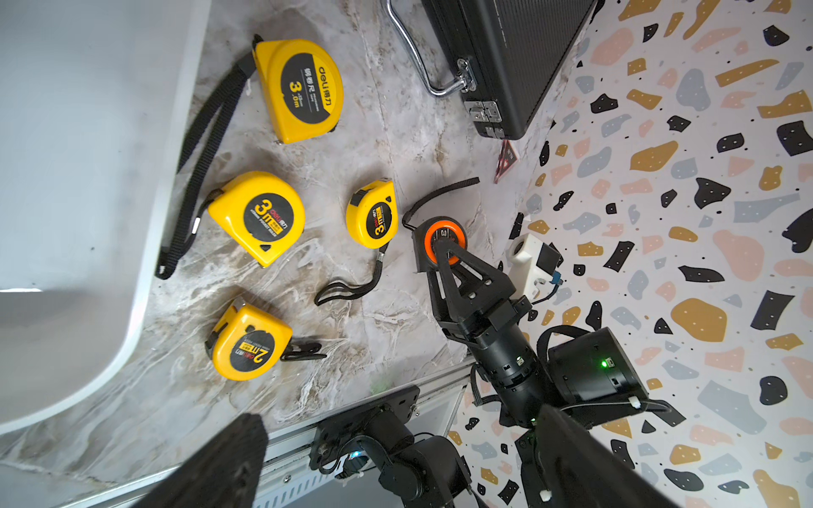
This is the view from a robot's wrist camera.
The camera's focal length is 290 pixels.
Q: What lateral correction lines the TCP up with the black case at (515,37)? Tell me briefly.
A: Estimate: 4.1in to the right.
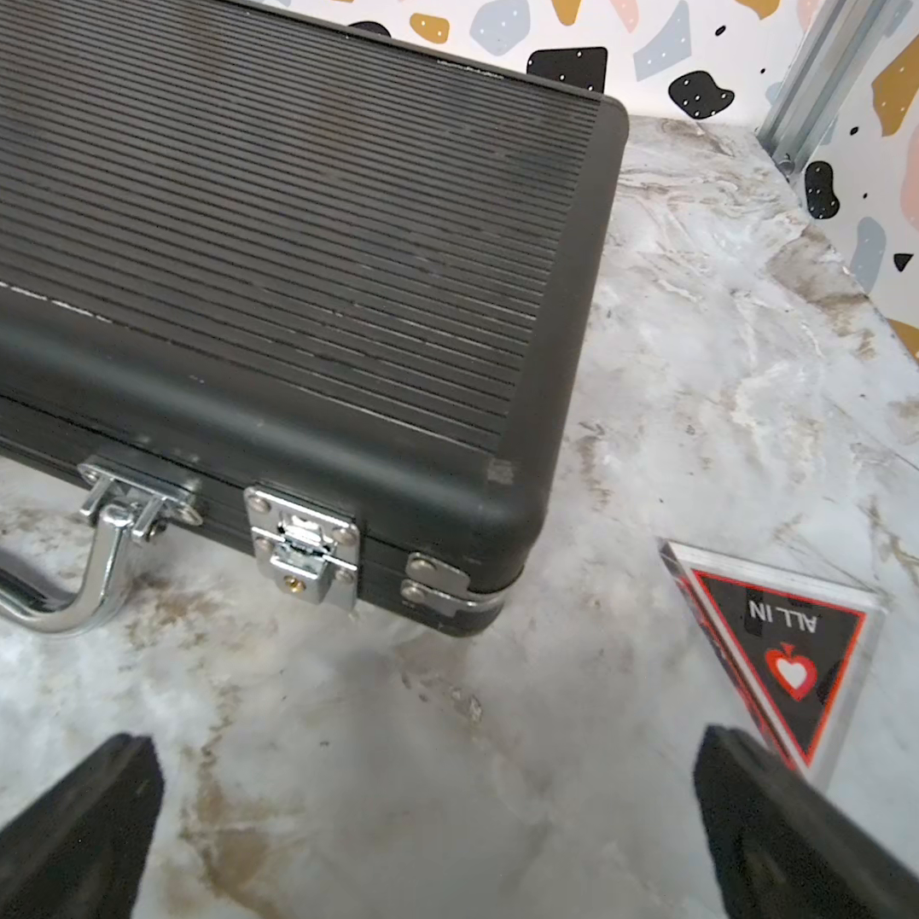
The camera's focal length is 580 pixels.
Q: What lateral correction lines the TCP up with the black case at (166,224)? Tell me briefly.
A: Estimate: 2.9in to the left.
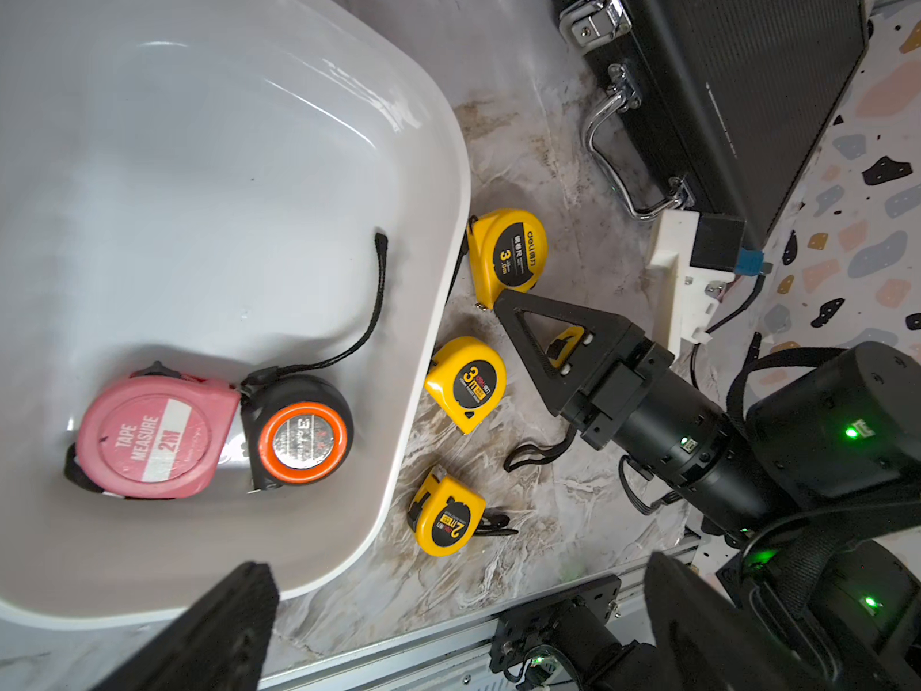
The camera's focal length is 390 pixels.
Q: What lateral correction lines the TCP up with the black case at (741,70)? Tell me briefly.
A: Estimate: 7.6in to the right.
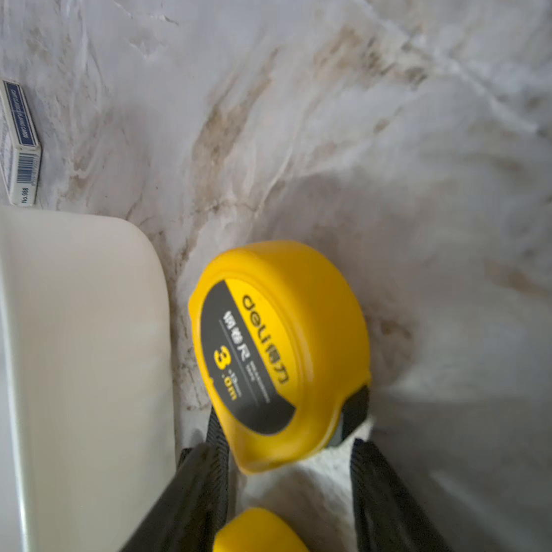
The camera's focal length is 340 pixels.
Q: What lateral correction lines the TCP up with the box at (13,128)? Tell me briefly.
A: Estimate: 9.4in to the left.
